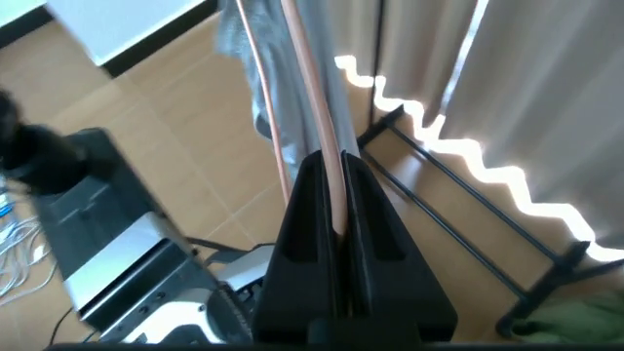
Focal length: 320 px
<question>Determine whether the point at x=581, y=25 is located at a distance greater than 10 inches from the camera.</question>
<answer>yep</answer>
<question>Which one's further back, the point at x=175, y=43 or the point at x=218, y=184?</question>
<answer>The point at x=175, y=43 is the farther one.</answer>
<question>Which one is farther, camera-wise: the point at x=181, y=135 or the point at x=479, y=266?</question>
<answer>I'd go with the point at x=181, y=135.</answer>
